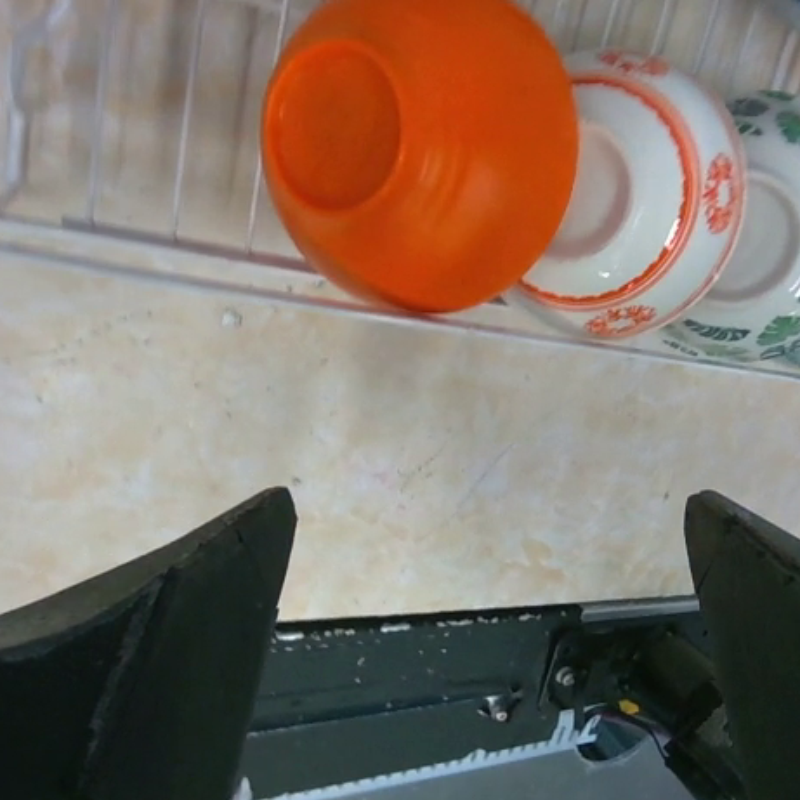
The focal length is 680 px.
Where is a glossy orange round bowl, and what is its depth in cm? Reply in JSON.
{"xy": [419, 117], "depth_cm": 18.2}
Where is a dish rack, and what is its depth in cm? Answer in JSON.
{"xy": [56, 91], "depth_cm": 24.7}
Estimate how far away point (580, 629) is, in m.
0.482
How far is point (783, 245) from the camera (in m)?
0.261
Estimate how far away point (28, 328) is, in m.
0.270
